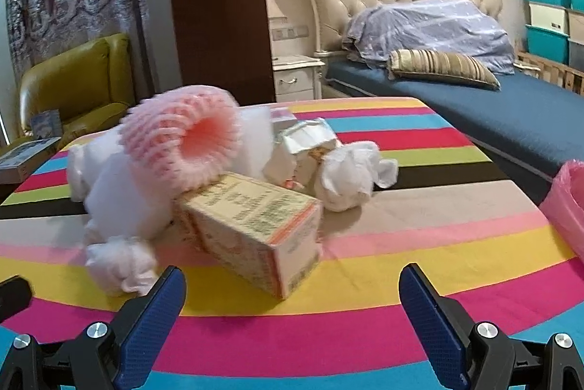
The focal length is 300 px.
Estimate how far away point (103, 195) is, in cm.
19.5
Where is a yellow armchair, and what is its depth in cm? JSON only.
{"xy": [74, 89], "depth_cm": 122.7}
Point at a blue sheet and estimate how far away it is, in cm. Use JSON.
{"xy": [532, 109], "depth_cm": 87.3}
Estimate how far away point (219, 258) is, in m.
0.200
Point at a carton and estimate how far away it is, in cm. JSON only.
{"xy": [262, 229], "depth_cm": 16.1}
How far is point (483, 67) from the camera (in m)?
1.106
